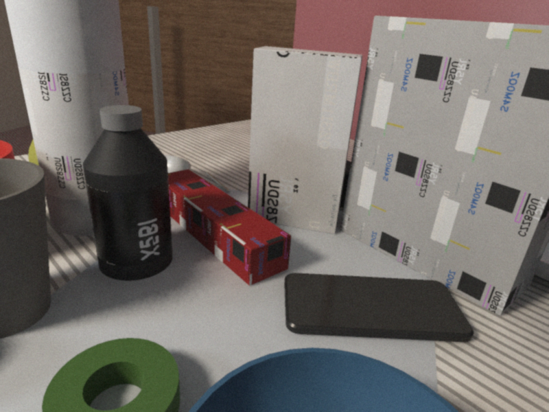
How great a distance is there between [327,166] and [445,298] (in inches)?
6.39

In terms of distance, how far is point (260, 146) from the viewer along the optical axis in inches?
15.89

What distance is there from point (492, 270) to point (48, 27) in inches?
15.85

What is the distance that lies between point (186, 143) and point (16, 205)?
0.458 m

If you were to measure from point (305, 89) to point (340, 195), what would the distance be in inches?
4.40

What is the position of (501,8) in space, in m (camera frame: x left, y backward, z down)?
(-0.341, -0.588, -0.296)

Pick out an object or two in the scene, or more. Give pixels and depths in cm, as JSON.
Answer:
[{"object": "box", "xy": [228, 228], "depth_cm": 34.7}, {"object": "phone", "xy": [373, 307], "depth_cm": 30.7}, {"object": "bottle", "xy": [128, 198], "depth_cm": 29.9}]

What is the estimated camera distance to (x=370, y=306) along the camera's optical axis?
30.9cm

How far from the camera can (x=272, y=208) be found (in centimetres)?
43.0

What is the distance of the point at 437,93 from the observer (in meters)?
0.315

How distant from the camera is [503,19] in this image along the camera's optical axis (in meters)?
0.590

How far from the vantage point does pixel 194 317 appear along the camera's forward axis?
297 mm

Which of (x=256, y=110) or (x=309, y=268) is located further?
(x=256, y=110)

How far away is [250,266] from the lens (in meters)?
0.326

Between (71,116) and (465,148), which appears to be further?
(71,116)

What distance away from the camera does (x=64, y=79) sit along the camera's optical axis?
12.83 inches

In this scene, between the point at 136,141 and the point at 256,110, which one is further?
the point at 256,110

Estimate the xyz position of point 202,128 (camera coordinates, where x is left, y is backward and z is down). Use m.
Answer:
(0.142, -0.774, -0.153)
